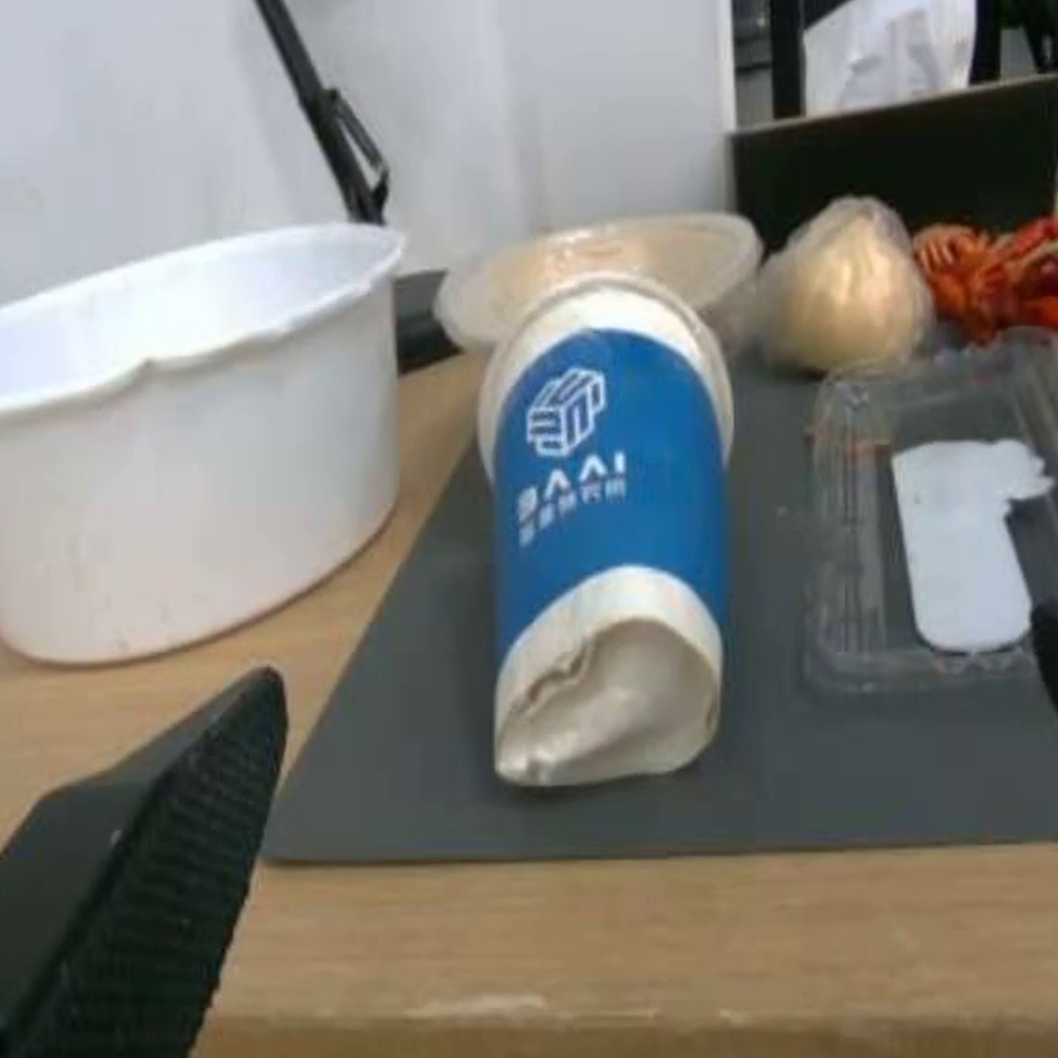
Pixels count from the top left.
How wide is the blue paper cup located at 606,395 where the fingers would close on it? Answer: 2.8 inches
